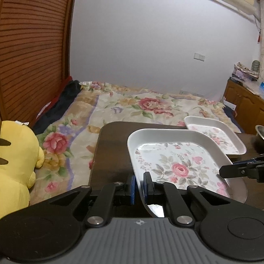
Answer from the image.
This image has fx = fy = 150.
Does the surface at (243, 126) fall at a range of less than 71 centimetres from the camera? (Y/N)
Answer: N
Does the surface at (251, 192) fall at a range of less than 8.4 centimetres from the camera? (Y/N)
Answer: N
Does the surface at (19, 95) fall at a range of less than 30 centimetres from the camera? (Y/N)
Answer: N
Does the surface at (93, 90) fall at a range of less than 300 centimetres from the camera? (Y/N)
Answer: Y
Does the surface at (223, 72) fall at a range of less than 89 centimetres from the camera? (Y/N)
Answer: N
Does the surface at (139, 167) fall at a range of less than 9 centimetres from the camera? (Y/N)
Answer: N
